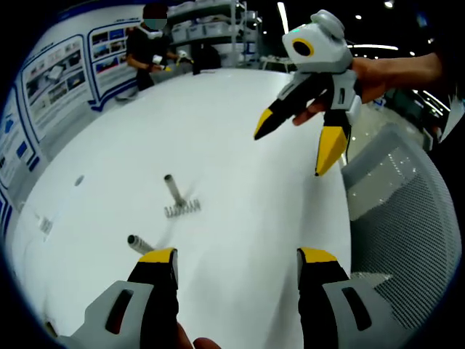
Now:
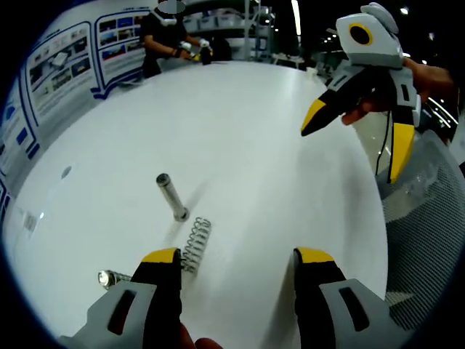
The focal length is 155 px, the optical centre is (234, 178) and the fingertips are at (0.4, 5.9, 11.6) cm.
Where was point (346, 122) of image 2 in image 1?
[296, 123]
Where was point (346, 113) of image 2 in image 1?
[296, 116]
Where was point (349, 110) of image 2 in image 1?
[297, 113]
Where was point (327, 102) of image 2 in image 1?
[274, 111]
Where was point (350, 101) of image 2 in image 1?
[298, 106]
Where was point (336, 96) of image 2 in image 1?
[283, 104]
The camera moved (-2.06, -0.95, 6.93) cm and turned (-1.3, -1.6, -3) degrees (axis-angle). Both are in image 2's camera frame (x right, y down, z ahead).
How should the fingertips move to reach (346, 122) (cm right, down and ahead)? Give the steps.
Match in image 1: (296, 123)
Lens distortion: too large to triangulate
Depth by eye ≈ 15.1 cm
Right of the camera ≈ 14.4 cm
Down from the camera ≈ -7.2 cm
Offset = (right, down, depth) − fingertips = (14.4, -7.2, 15.1) − (0.4, 5.9, 11.6) = (14.0, -13.1, 3.5) cm
Is that point where the fingertips would close? no
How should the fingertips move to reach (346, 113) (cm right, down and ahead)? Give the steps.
Match in image 1: (296, 116)
Lens distortion: too large to triangulate
Depth by eye ≈ 14.6 cm
Right of the camera ≈ 14.3 cm
Down from the camera ≈ -8.2 cm
Offset = (right, down, depth) − fingertips = (14.3, -8.2, 14.6) − (0.4, 5.9, 11.6) = (13.9, -14.1, 3.0) cm
Is that point where the fingertips would close? no
